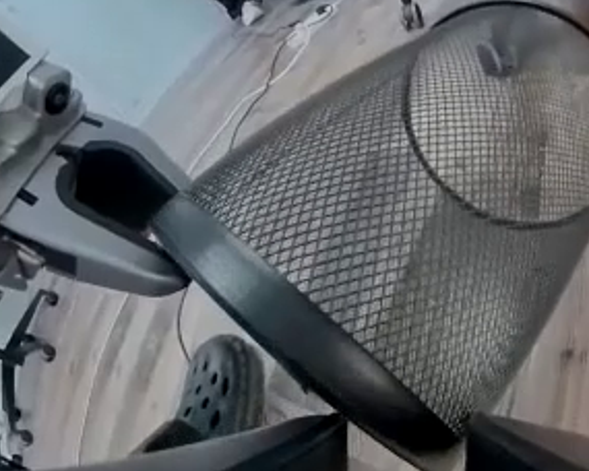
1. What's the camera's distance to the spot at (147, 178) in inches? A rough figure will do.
8 inches
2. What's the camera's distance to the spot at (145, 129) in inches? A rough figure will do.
68 inches
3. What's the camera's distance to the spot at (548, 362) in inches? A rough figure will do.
8 inches
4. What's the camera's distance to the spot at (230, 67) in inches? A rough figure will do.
53 inches
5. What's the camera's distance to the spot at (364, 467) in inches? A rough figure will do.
11 inches
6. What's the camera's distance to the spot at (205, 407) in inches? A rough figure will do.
14 inches
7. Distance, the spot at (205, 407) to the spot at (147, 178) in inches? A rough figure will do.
11 inches
